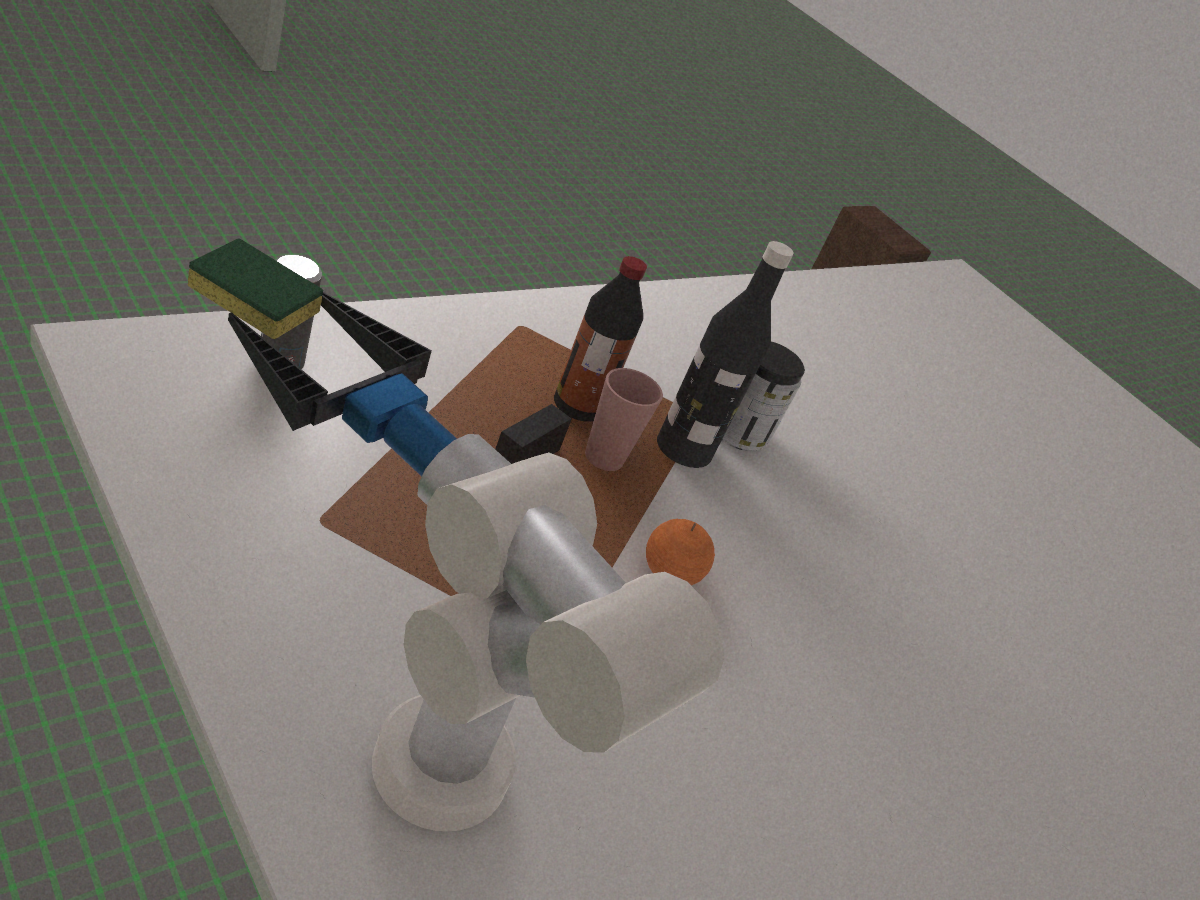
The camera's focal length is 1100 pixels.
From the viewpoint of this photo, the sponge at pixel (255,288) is ninety-three centimetres away.
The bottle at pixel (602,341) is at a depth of one hundred thirty-one centimetres.
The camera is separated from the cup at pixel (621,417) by one hundred twenty-seven centimetres.
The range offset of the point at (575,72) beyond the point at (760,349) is three hundred twenty-three centimetres.
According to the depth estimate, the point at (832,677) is one hundred eighteen centimetres from the camera.
